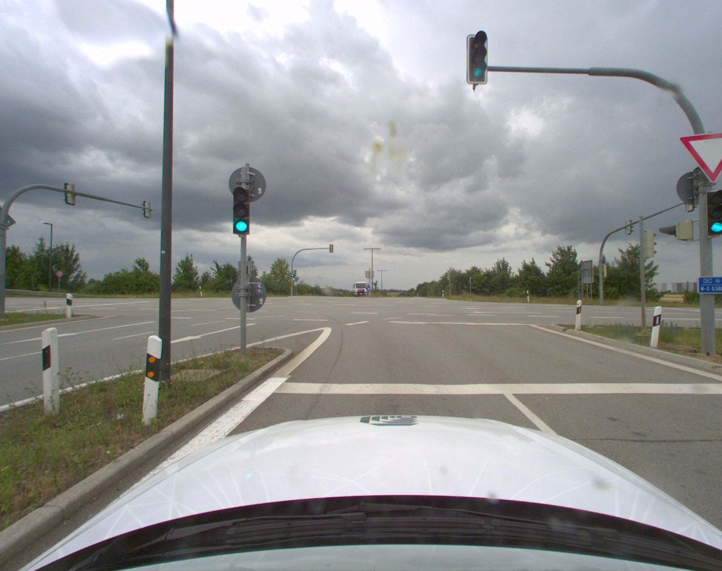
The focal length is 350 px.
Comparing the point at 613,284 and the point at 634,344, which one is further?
the point at 613,284

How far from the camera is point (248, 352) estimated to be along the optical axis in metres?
7.34

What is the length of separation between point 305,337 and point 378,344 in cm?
235

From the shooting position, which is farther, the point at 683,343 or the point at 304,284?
the point at 304,284

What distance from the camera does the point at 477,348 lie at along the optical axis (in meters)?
8.23

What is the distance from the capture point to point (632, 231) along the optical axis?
23.9m

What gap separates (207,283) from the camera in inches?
1845

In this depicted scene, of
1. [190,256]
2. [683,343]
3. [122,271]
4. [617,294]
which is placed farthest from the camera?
[190,256]

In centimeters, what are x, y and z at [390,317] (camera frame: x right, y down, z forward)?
(140, 143, 1574)

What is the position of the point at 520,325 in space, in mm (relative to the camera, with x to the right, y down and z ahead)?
(6040, 1501, 12768)

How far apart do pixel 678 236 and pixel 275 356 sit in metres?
9.12

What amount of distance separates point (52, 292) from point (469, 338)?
154 ft

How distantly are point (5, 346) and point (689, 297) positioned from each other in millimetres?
46285

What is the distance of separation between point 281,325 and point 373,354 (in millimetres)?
5944

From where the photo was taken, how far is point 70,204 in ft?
59.8

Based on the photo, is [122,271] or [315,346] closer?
[315,346]

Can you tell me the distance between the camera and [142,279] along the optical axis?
4173 cm

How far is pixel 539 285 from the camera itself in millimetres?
41893

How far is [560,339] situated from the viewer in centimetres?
930

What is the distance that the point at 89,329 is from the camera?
1247cm

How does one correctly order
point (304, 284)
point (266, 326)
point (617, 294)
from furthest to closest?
point (304, 284), point (617, 294), point (266, 326)

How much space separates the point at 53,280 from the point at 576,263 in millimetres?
59705

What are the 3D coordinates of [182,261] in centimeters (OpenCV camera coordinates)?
(-2192, -297, 4461)
